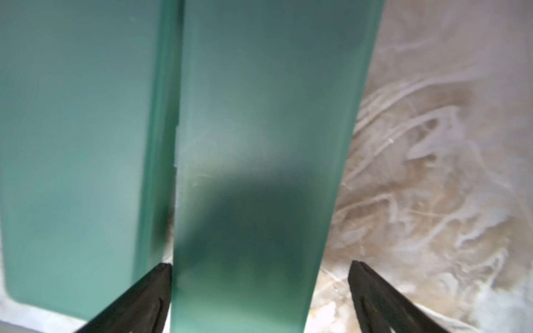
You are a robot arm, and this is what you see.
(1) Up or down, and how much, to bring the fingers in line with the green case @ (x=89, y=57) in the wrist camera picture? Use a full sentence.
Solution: To bring the jaws onto the green case @ (x=89, y=57) vertically in the wrist view, the gripper should travel 0.09 meters up.
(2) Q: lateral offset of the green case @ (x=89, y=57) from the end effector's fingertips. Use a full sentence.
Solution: The off-center distance of the green case @ (x=89, y=57) from the gripper centerline is 0.07 meters left.
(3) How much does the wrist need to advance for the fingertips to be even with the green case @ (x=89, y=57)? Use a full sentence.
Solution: The gripper's remaining advance to be level with the green case @ (x=89, y=57) is 0.02 meters.
